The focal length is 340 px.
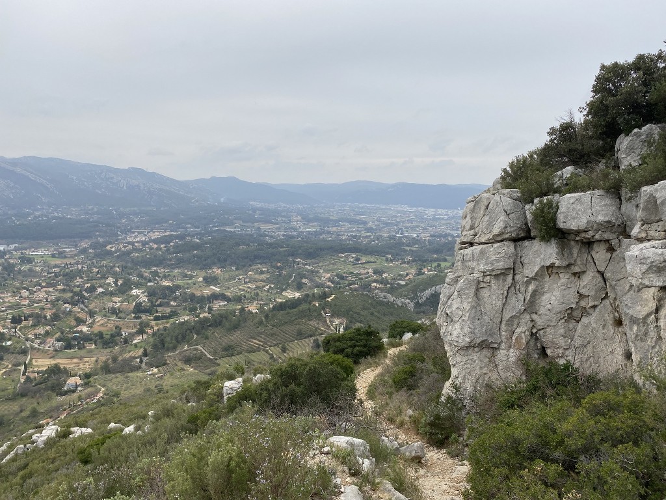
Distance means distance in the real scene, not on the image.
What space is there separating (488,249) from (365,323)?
44.4 metres

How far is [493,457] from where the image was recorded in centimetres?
484

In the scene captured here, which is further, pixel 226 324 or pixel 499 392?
pixel 226 324

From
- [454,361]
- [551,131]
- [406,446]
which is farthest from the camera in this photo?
[551,131]

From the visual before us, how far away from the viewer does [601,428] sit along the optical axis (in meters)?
4.30

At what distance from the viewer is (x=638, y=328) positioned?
20.2ft

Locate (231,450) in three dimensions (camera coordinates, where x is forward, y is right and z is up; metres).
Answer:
(3.78, -1.12, -2.21)

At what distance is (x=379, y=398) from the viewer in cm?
1115

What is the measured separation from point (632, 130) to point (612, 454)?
8.48m

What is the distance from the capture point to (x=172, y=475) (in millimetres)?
3781

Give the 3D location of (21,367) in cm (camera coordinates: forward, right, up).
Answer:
(4622, -4204, -1586)

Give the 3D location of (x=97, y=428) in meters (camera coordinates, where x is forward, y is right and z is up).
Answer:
(14.27, -9.80, -7.44)

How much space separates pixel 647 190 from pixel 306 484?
24.8 ft

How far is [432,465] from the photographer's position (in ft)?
22.2

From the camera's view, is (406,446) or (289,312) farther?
(289,312)

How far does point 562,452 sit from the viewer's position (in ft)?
14.4

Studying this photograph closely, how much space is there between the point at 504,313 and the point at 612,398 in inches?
130

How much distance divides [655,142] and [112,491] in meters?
12.4

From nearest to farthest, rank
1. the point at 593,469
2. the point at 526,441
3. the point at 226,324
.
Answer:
the point at 593,469
the point at 526,441
the point at 226,324

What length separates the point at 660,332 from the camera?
5.73 m

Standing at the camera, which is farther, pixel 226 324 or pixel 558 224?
pixel 226 324

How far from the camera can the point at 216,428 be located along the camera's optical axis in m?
6.36

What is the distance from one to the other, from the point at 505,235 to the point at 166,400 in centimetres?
1788
